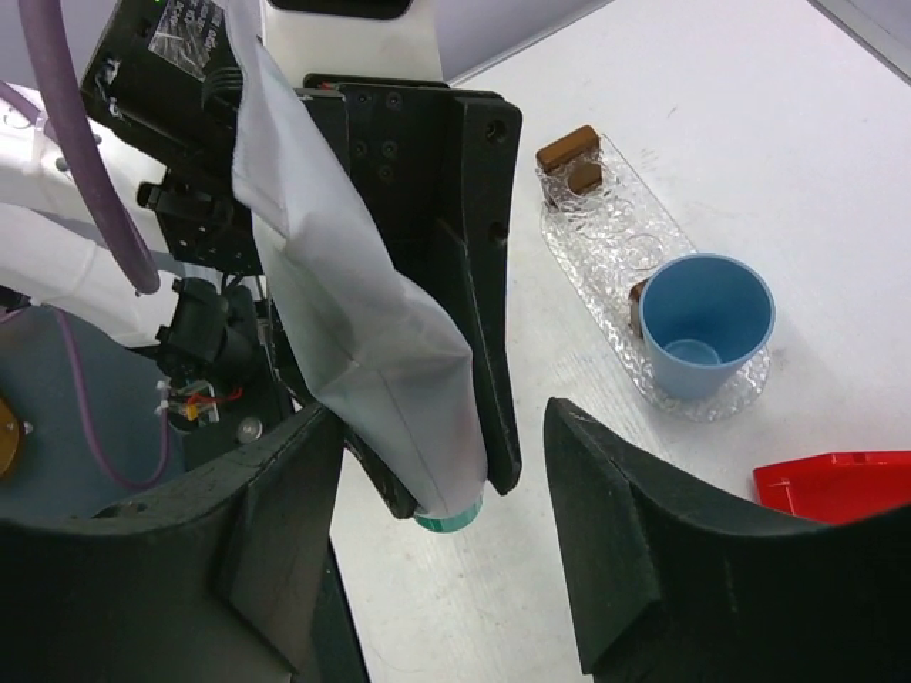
1. Say whether the blue cup at (705, 327) is left of the gripper.
No
2. How far to go forward till I'm level with the blue cup at (705, 327)?
In the gripper's forward direction, the gap from the tips to the blue cup at (705, 327) measures 9.3 inches.
